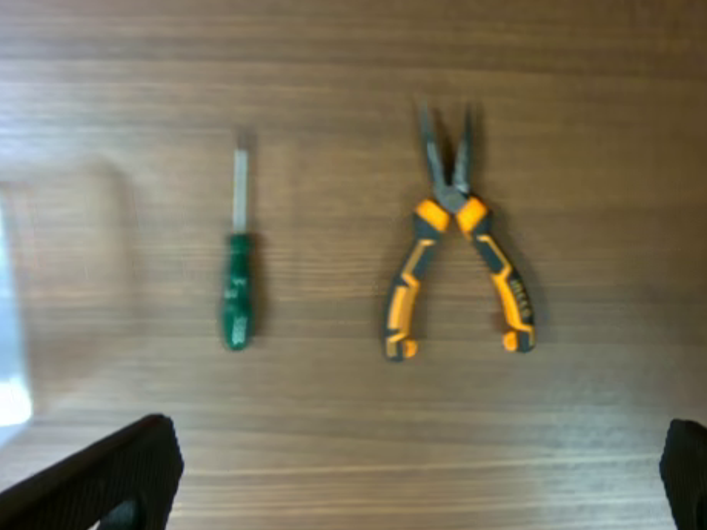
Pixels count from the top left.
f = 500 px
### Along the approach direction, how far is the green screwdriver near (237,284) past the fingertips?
198 mm

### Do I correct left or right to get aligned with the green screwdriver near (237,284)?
left

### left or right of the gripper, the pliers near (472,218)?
right

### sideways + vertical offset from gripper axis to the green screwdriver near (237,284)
115 mm to the left and 70 mm down

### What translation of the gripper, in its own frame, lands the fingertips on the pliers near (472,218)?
28 mm to the right, 31 mm down and 209 mm forward

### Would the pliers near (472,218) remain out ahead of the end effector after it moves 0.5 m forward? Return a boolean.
false

